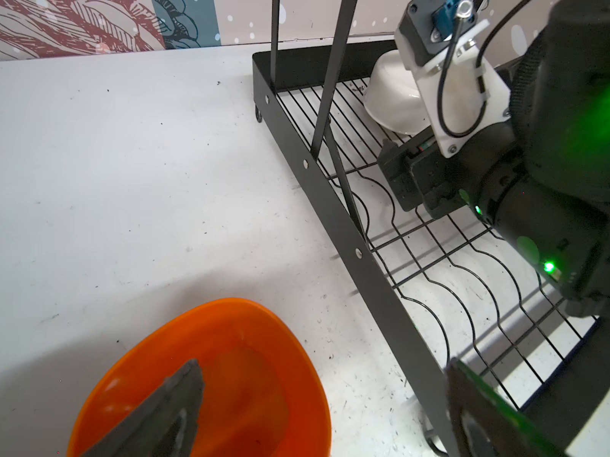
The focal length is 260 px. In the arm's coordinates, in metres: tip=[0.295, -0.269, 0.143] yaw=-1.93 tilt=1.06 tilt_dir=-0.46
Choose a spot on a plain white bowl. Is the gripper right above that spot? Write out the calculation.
Plain white bowl: pixel (392, 100)
Where the gripper would land: (294, 385)
Offset right in the picture ≈ 0.105 m
Offset up in the picture ≈ 0.282 m
Picture right, in the arm's axes = (cos(yaw), sin(yaw)) = (cos(-1.93), sin(-1.93)) = (-0.352, -0.936)
Picture up, in the arm's axes = (-sin(yaw), cos(yaw)) = (0.936, -0.352)
Move = offset right · picture right + offset up · picture up = 0.105 · (-0.352, -0.936) + 0.282 · (0.936, -0.352) = (0.227, -0.198) m
New position = tip + move = (0.295, -0.269) + (0.227, -0.198) = (0.522, -0.467) m
Length of the move = √(0.227² + (-0.198)²) = 0.301 m
Lined up (within 0.02 m)? 0.301 ≥ 0.02, so no
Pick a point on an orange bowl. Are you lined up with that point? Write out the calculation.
Orange bowl: pixel (263, 414)
Where the gripper would land: (294, 385)
Offset right in the picture ≈ -0.019 m
Offset up in the picture ≈ -0.016 m
Picture right, in the arm's axes = (cos(yaw), sin(yaw)) = (cos(-1.93), sin(-1.93)) = (-0.352, -0.936)
Picture up, in the arm's axes = (-sin(yaw), cos(yaw)) = (0.936, -0.352)
Move = offset right · picture right + offset up · picture up = -0.019 · (-0.352, -0.936) + (-0.016) · (0.936, -0.352) = (-0.008, 0.023) m
New position = tip + move = (0.295, -0.269) + (-0.008, 0.023) = (0.287, -0.246) m
Length of the move = √((-0.008)² + 0.023²) = 0.024 m
Lined up (within 0.02 m)? 0.024 ≥ 0.02, so no
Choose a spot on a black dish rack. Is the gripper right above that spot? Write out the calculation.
Black dish rack: pixel (441, 269)
Where the gripper would land: (294, 385)
Offset right in the picture ≈ 0.157 m
Offset up in the picture ≈ 0.103 m
Picture right, in the arm's axes = (cos(yaw), sin(yaw)) = (cos(-1.93), sin(-1.93)) = (-0.352, -0.936)
Picture up, in the arm's axes = (-sin(yaw), cos(yaw)) = (0.936, -0.352)
Move = offset right · picture right + offset up · picture up = 0.157 · (-0.352, -0.936) + 0.103 · (0.936, -0.352) = (0.041, -0.183) m
New position = tip + move = (0.295, -0.269) + (0.041, -0.183) = (0.336, -0.452) m
Length of the move = √(0.041² + (-0.183)²) = 0.188 m
Lined up (within 0.02 m)? 0.188 ≥ 0.02, so no
